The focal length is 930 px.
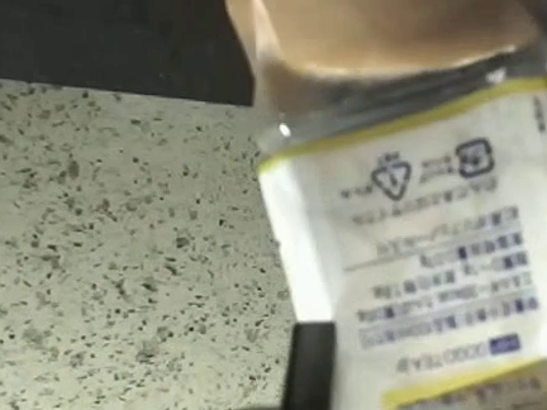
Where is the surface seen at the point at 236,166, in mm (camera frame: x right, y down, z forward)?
(-18, -19, 481)

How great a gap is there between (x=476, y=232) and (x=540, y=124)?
23mm

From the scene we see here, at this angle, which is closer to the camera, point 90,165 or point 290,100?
point 290,100

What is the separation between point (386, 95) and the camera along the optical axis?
0.549 ft

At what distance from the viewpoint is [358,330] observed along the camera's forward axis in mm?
162

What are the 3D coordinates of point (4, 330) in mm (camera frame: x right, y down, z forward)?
(-116, 56, 420)

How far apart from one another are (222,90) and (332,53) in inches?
8.84

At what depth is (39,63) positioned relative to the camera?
361mm

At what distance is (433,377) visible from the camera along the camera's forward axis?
15.7 centimetres

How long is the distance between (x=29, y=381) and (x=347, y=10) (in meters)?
0.297

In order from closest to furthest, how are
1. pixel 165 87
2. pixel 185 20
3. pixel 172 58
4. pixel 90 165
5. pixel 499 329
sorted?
pixel 499 329 < pixel 185 20 < pixel 172 58 < pixel 165 87 < pixel 90 165

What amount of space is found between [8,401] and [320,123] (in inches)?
11.42

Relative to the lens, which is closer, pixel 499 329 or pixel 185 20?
pixel 499 329

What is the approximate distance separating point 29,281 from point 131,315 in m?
0.047

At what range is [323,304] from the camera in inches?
6.52

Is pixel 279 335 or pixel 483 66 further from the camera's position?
pixel 279 335

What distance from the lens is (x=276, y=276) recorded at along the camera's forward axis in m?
0.474

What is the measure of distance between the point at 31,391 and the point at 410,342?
0.965 feet

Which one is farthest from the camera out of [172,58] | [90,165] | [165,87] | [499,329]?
[90,165]

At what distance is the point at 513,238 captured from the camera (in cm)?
15.8

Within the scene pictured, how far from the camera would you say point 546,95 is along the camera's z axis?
6.50 inches

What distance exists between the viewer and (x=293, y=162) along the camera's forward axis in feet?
0.558

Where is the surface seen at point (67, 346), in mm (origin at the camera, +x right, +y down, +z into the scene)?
(-91, 64, 428)
